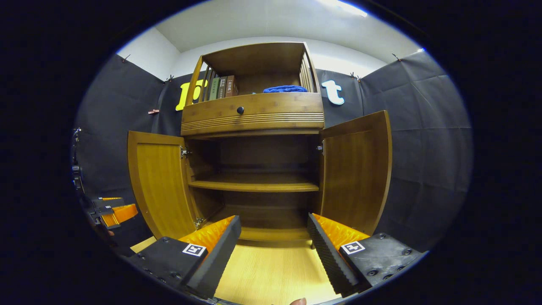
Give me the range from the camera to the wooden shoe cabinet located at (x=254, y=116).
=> 44.1 centimeters.
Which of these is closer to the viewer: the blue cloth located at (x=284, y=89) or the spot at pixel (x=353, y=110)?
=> The blue cloth located at (x=284, y=89).
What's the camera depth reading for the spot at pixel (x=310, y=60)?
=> 44.5 centimeters.
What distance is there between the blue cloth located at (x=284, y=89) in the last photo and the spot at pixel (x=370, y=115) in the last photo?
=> 42.2 centimeters.
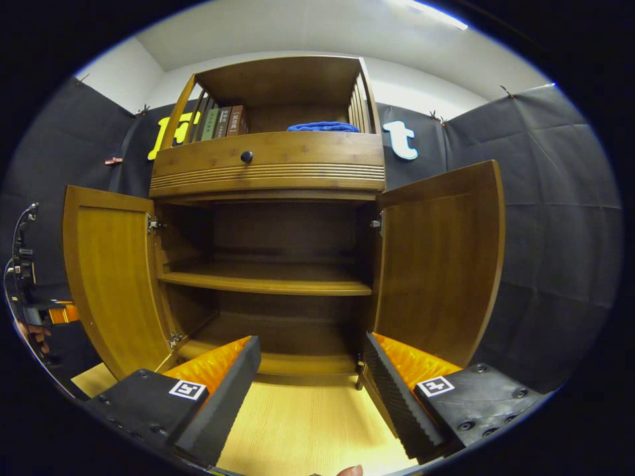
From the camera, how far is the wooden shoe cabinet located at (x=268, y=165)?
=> 40.3 centimeters.
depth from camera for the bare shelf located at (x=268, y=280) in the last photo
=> 51.2 centimeters.
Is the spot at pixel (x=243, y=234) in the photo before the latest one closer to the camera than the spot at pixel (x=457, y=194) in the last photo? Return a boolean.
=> False
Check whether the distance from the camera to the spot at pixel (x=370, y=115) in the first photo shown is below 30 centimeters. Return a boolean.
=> True
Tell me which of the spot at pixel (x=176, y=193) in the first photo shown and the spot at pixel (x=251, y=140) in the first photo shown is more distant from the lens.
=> The spot at pixel (x=251, y=140) in the first photo shown.
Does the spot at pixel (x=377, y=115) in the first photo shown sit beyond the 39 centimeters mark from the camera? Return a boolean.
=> False
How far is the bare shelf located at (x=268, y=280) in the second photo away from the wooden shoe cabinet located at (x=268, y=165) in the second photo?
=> 31.2 centimeters.
